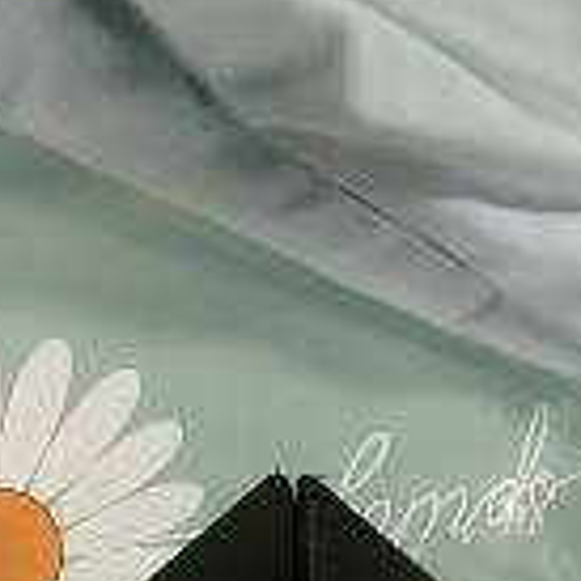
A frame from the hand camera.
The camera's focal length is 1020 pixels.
> Give an estimate of the distance between point 396,451 and point 290,226.
Options: 33.6 centimeters | 16.4 centimeters | 68.7 centimeters | 8.0 centimeters
8.0 centimeters
> If I'm looking through this camera, how far away is point 383,277?
Options: 22.3 centimeters | 65.6 centimeters | 45.7 centimeters | 31.9 centimeters
31.9 centimeters
> Depth of point 137,82 from the viewer?
Options: 28.3 centimeters | 41.9 centimeters
28.3 centimeters
> What distance separates point 167,375 from the camera?
Options: 15.7 centimeters | 28.8 centimeters
28.8 centimeters
> is the camera less than 17 centimeters away from point 150,209
Options: Yes | No
No
